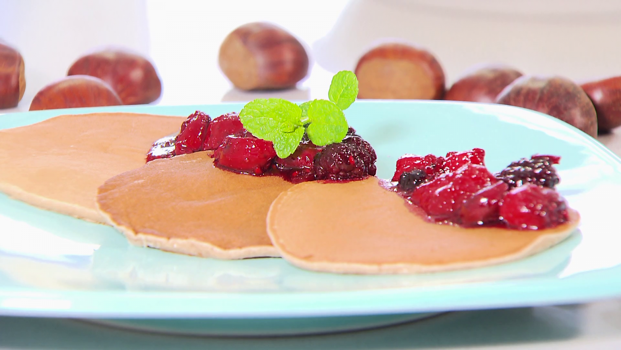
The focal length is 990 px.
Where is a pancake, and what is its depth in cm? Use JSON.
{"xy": [386, 232], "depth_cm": 27.5}
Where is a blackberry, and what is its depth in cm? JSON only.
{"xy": [531, 172], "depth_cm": 28.8}
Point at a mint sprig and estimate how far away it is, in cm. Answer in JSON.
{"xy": [302, 116], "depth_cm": 32.9}
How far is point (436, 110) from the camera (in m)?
0.394
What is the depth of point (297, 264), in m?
0.264
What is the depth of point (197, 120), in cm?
35.5
